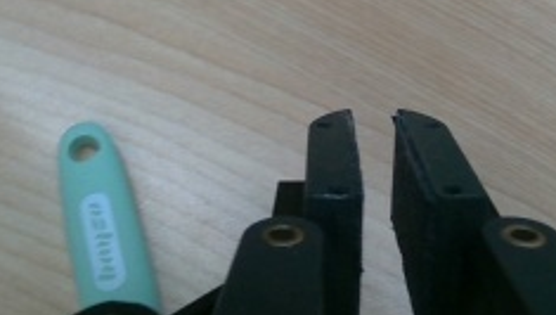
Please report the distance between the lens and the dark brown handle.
I don't see any dark brown handle in this image.
